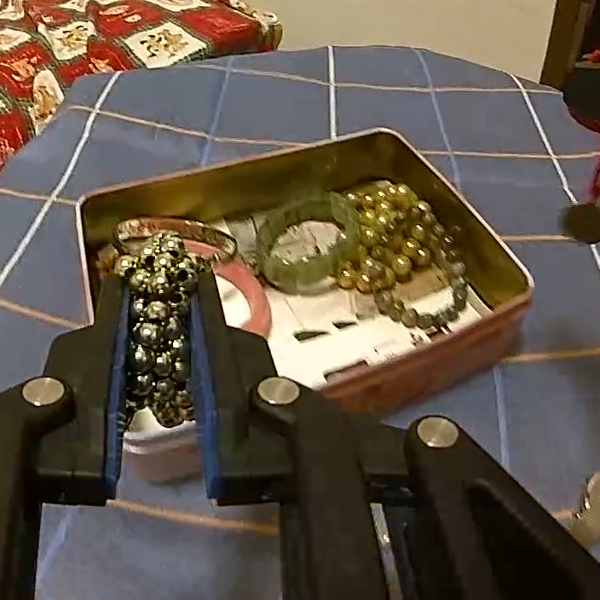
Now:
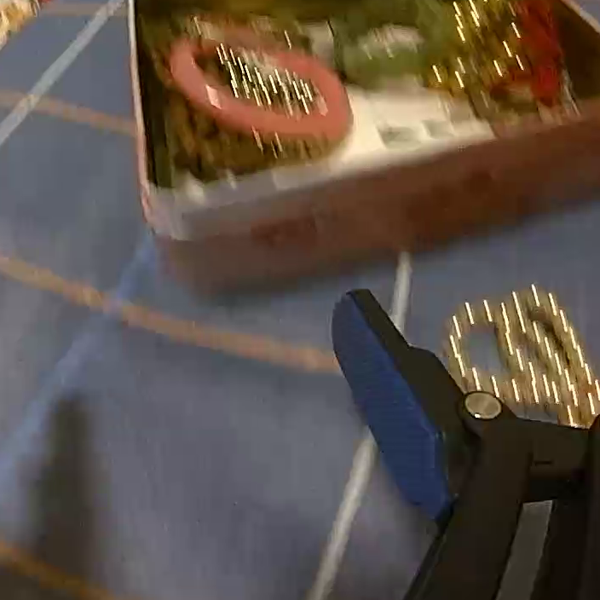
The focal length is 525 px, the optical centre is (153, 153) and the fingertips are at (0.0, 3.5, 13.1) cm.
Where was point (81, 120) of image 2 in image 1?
[40, 317]
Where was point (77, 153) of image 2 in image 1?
[40, 353]
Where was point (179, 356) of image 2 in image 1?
[139, 527]
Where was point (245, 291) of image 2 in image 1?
[188, 478]
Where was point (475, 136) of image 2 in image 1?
[376, 343]
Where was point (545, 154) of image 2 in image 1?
[437, 356]
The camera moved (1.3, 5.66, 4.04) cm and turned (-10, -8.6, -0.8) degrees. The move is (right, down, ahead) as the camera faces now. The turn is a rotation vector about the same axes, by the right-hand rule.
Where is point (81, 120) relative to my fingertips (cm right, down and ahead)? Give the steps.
Match in image 1: (40, 317)
Lens distortion: too large to triangulate
Estimated depth ≈ 24.7 cm
Right of the camera = (x − centre x) × depth ÷ focal length = (81 − 153) × 24.7 ÷ 525 = -3.4 cm
Down from the camera = (y − centre y) × depth ÷ focal length = (120 − 153) × 24.7 ÷ 525 = -1.6 cm
Offset = (right, down, depth) − fingertips = (-3.4, -1.6, 24.7) − (0.0, 3.5, 13.1) = (-3.4, -5.1, 11.6) cm
Would the fingertips close on that exact spot? no
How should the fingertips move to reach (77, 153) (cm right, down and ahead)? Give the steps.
Match in image 1: (40, 353)
Lens distortion: too large to triangulate
Estimated depth ≈ 23.1 cm
Right of the camera = (x − centre x) × depth ÷ focal length = (77 − 153) × 23.1 ÷ 525 = -3.3 cm
Down from the camera = (y − centre y) × depth ÷ focal length = (153 − 153) × 23.1 ÷ 525 = 0.0 cm
Offset = (right, down, depth) − fingertips = (-3.3, 0.0, 23.1) − (0.0, 3.5, 13.1) = (-3.3, -3.5, 10.0) cm
Would the fingertips close on that exact spot? no
